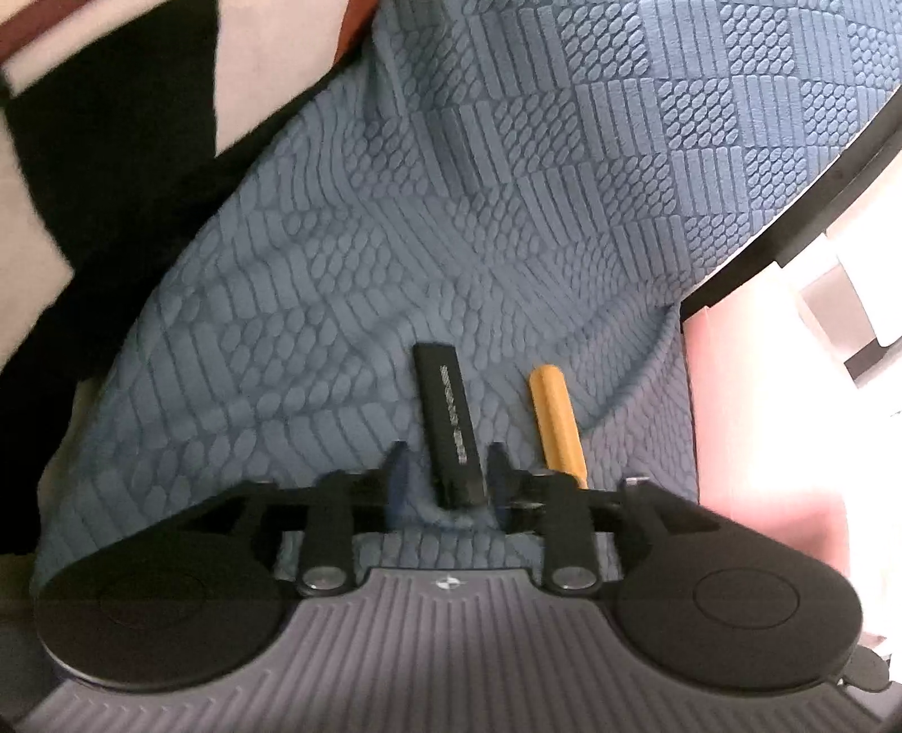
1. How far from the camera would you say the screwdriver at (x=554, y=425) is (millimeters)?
roughly 228 millimeters
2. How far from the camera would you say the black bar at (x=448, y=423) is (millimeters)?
roughly 199 millimeters
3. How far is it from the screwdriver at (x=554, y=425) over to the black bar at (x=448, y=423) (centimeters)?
roughly 6.5 centimeters
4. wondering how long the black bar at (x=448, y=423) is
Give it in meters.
roughly 0.084 meters
